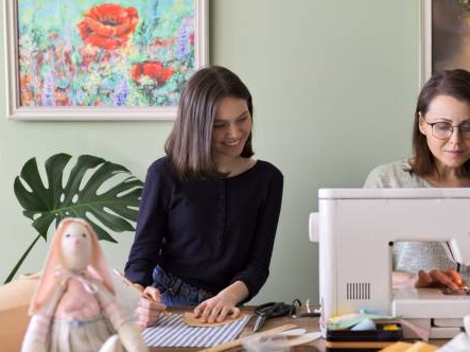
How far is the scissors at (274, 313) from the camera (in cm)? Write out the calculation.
Edge pixels: (252, 328), (296, 307)
Actual size across the view ≈ 10.8 cm
Size in pixels = √((296 − 252)² + (328 − 307)²) = 49 px
Focal length ≈ 590 px
Distance = focal length × actual size ÷ size in pixels = 590 × 10.8 ÷ 49 = 130.0 cm
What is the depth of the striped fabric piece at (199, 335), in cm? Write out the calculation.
Edge pixels: (143, 330), (243, 330)
Actual size across the view ≈ 19.5 cm
Size in pixels = 243 − 143 = 100 px
Distance = focal length × actual size ÷ size in pixels = 590 × 19.5 ÷ 100 = 115.0 cm
